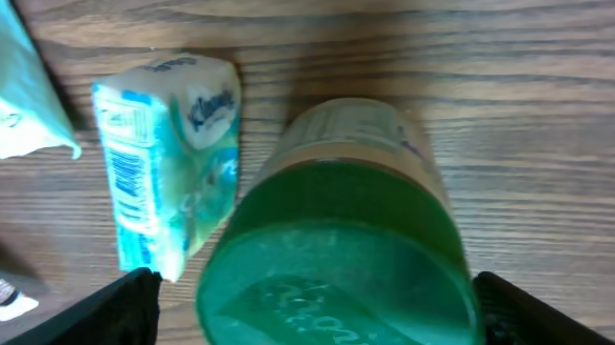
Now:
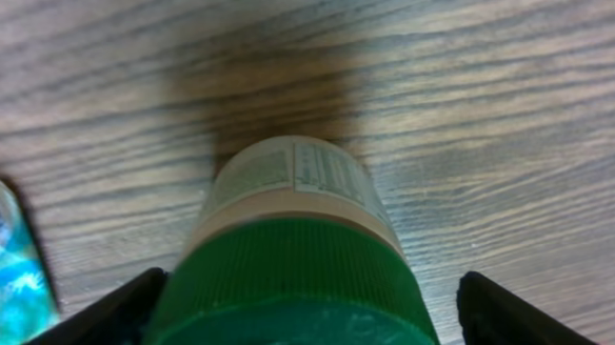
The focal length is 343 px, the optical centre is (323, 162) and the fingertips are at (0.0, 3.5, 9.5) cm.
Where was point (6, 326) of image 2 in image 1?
[213, 200]
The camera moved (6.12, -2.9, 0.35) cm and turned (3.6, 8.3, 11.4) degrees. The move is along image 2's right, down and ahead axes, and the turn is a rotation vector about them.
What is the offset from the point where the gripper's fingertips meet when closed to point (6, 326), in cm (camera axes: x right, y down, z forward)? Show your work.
Match in image 1: (213, 200)
Lens distortion: small
Without the rotation = (213, 200) rotated by (-3.6, -8.3, -11.4) degrees = (167, 253)
Shift in x = 167 - 6 = 161 px
Pixels from centre = 167 - 323 = -156 px
Depth = (focal length · move right - pixels from centre · move ahead) / shift = (343 · 6.12 - (-156) · 0.35) / 161 = (2099.16 - (-54.6)) / 161 = 2153.76 / 161 = 13.4 cm
Right of the camera = (x - centre x) · depth / focal length = (6 - 323) · 13.4 / 343 = -12.4 cm
Down from the camera = (y - centre y) · depth / focal length = (326 - 162) · 13.4 / 343 = 6.4 cm
From the fingertips = (right, down, depth) - fingertips = (-12.4, 6.4, 13.4) - (0.0, 3.5, 9.5) = (-12.4, 2.9, 3.9) cm
Would closing now pinch that exact spot? no
